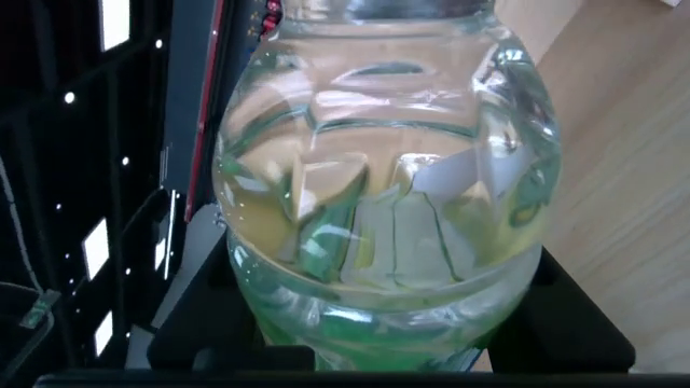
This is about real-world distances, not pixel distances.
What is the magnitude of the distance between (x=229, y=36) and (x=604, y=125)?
5.772ft

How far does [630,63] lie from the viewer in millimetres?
283

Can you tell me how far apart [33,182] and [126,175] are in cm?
93.3

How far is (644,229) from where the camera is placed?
0.756 ft

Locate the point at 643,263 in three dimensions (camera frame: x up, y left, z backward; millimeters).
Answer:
(-44, -194, -224)

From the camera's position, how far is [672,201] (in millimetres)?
219

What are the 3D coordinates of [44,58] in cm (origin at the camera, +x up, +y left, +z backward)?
(87.6, 189.0, -225.3)

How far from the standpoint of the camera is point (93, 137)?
2.786 m

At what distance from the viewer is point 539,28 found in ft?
1.201

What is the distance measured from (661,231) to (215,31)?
1806 mm

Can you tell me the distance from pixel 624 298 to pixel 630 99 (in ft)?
0.503

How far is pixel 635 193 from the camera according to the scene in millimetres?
244

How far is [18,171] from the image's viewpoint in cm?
227.1

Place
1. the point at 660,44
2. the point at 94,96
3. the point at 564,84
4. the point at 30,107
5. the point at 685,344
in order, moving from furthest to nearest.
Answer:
1. the point at 94,96
2. the point at 30,107
3. the point at 564,84
4. the point at 660,44
5. the point at 685,344

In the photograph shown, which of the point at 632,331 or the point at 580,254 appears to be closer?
the point at 632,331

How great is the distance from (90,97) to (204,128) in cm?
149.2

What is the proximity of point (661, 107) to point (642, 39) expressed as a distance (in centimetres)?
7.1

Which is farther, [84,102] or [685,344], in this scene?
[84,102]

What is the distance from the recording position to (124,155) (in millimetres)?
3216

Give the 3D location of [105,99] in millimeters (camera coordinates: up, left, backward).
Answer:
(768, 1885, -2817)

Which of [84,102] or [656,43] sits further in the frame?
[84,102]

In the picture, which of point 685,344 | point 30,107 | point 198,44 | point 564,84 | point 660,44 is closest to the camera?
point 685,344

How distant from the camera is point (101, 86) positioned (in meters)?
2.744
